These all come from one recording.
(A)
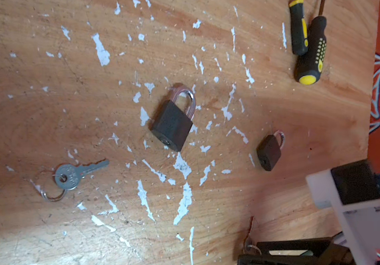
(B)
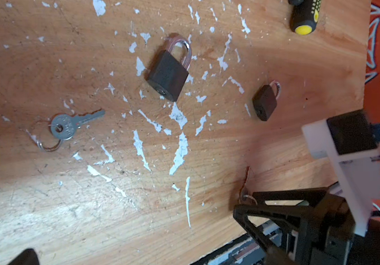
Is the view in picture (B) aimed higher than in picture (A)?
no
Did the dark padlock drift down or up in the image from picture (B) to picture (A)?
down
